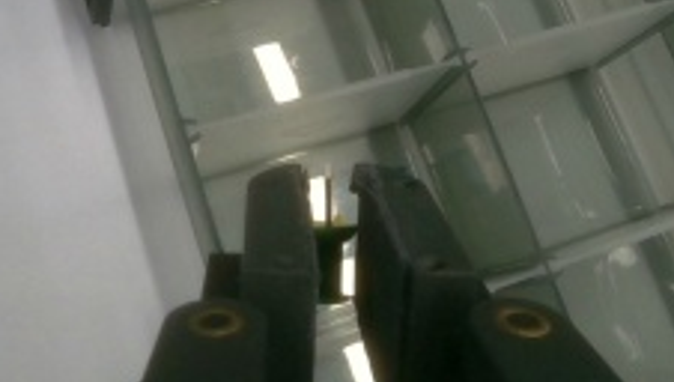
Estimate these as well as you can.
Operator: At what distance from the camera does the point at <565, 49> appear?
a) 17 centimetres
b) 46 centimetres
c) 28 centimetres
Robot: a) 17 centimetres
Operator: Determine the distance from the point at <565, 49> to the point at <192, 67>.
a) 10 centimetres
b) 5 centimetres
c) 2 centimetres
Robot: a) 10 centimetres
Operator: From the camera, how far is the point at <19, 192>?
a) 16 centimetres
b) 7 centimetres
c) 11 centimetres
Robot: a) 16 centimetres
